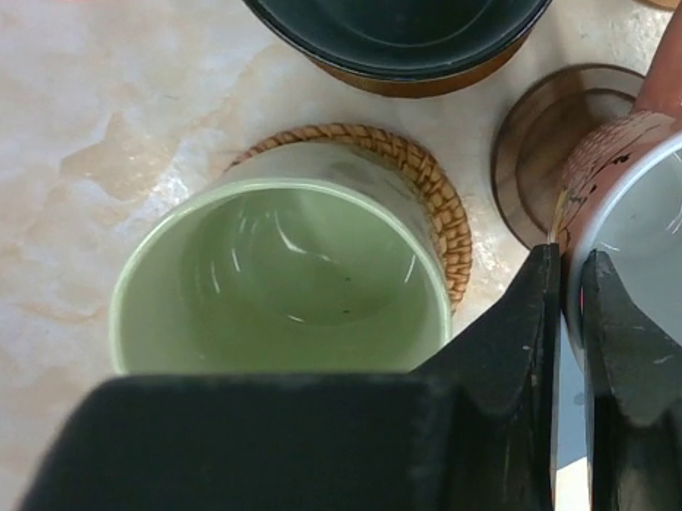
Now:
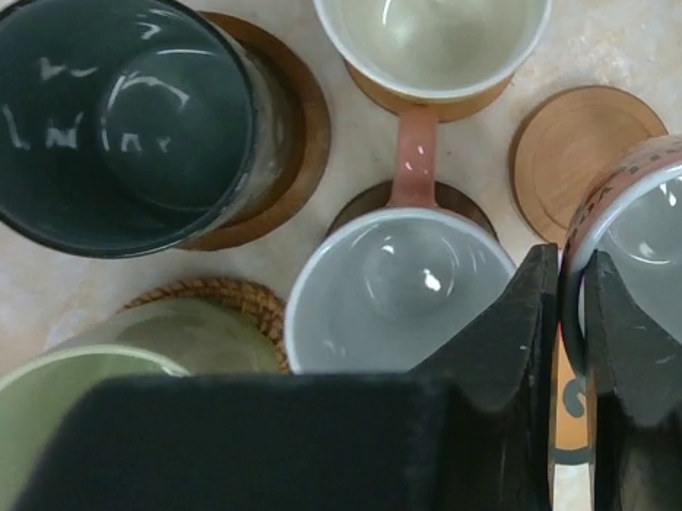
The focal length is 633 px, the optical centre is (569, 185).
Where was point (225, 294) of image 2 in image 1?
[387, 150]
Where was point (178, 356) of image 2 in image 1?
[403, 216]
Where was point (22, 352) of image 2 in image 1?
[144, 164]
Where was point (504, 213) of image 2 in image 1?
out of view
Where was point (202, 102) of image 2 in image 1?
out of view
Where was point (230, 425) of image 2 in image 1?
on the gripper
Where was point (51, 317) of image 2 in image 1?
[184, 131]
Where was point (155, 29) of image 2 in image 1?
out of view
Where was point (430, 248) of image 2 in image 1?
hidden
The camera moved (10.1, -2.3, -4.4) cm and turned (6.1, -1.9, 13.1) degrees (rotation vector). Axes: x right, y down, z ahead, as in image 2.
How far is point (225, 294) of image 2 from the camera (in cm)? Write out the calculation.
Same point in image 1: (387, 150)
Lens distortion: small
Corrected for the turn = (387, 150) rotated by (-6.1, 1.9, -13.1) degrees = (413, 256)
Parallax in x = 413 − 225 = 188 px
Pixels from centre = 413 − 569 = -156 px
Depth = (focal length × move right − pixels from centre × move ahead) / parallax = (633 × 10.1 − (-156) × (-4.4)) / 188 = (6393.3 − 686.4) / 188 = 5706.9 / 188 = 30.4 cm
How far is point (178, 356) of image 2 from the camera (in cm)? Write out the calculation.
Same point in image 1: (403, 216)
Lens distortion: small
Corrected for the turn = (403, 216) rotated by (-6.1, 1.9, -13.1) degrees = (442, 318)
Parallax in x = 442 − 178 = 264 px
Pixels from centre = 442 − 569 = -127 px
Depth = (focal length × move right − pixels from centre × move ahead) / parallax = (633 × 10.1 − (-127) × (-4.4)) / 264 = (6393.3 − 558.8) / 264 = 5834.5 / 264 = 22.1 cm
